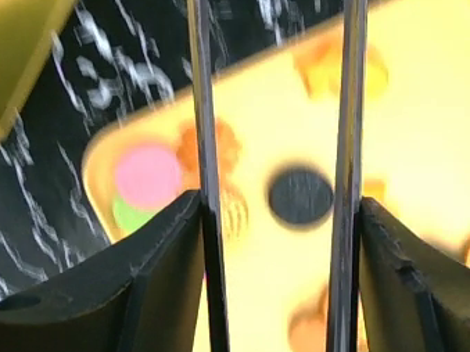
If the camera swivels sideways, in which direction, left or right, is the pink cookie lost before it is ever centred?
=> Right
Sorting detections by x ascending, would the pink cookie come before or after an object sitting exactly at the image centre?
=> Before
